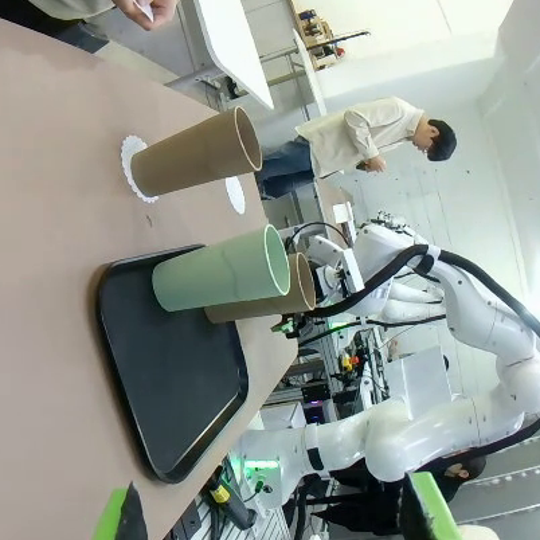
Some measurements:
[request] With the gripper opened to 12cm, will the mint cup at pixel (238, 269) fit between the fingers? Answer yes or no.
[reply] yes
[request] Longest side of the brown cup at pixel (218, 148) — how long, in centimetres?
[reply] Physically, the brown cup at pixel (218, 148) is about 17.0cm in length.
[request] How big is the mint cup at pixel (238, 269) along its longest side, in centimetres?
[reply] The maximum extent of the mint cup at pixel (238, 269) is roughly 17.1cm.
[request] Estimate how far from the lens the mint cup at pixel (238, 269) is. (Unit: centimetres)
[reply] The range from the camera to the mint cup at pixel (238, 269) is 55.3cm.
